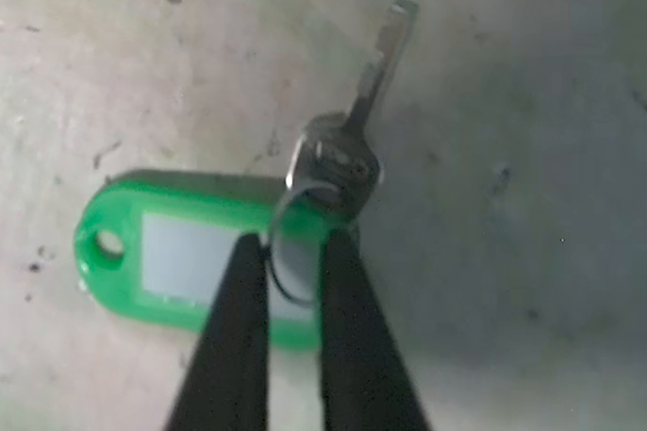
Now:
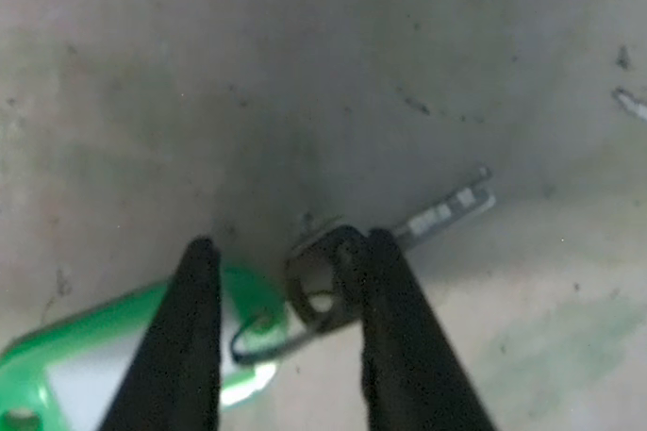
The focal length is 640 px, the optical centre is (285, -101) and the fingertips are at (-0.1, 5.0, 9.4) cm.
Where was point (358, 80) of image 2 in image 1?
[591, 55]
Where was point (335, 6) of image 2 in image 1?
out of view
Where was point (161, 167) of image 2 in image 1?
[390, 69]
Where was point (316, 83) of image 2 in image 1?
[551, 43]
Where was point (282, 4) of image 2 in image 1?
out of view
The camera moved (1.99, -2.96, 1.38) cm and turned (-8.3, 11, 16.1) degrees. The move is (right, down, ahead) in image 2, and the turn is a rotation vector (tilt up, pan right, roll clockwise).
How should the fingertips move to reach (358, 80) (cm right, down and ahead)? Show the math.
Same point in image 1: (591, 55)
Lens distortion: small
Without the rotation = (591, 55) rotated by (8.3, -11, -16.1) degrees = (465, -113)
Parallax in y = -113 - 80 = -193 px
Pixels from centre = -113 - (-101) = -12 px
Depth = (focal length × move down - pixels from centre × move ahead) / parallax = (640 × (-2.96) - (-12) × 1.38) / (-193) = (-1894.4 - (-16.56)) / (-193) = -1877.84 / (-193) = 9.7 cm
Right of the camera = (x - centre x) × depth / focal length = (358 - 285) × 9.7 / 640 = 1.1 cm
Down from the camera = (y - centre y) × depth / focal length = (80 - (-101)) × 9.7 / 640 = 2.7 cm
From the fingertips = (right, down, depth) - fingertips = (1.1, 2.7, 9.7) - (-0.1, 5.0, 9.4) = (1.2, -2.3, 0.3) cm
Between the fingers? no
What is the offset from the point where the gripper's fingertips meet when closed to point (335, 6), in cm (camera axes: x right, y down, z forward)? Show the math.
Same point in image 1: out of view, so can't triangulate
Estimated depth ≈ 9.5 cm
Right of the camera = (x - centre x) × depth / focal length = (335 - 285) × 9.5 / 640 = 0.7 cm
Down from the camera = (y - centre y) × depth / focal length = (6 - (-101)) × 9.5 / 640 = 1.6 cm
From the fingertips = (right, down, depth) - fingertips = (0.7, 1.6, 9.5) - (-0.1, 5.0, 9.4) = (0.8, -3.4, 0.1) cm
Between the fingers? no
